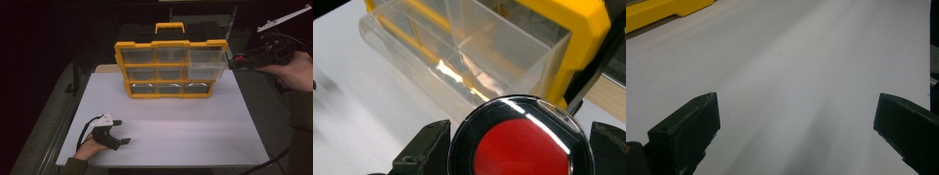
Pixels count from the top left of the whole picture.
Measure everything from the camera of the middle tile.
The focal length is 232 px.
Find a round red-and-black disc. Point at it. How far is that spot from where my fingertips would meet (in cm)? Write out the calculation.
Where the fingertips would meet: pixel (514, 136), depth ≈ 11.2 cm
Round red-and-black disc: pixel (522, 167), depth ≈ 8.0 cm
Forward = object depth - fingertip depth = 8.0 - 11.2 = -3.2 cm
Right of the fingertips ≈ 0.0 cm
Down from the fingertips ≈ 0.8 cm
Total distance = √(forward² + right² + down²) = √((-3.2)² + 0.0² + 0.8²) = 3.3 cm
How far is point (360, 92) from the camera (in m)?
0.483
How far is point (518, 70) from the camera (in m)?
0.214
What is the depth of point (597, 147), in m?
0.091
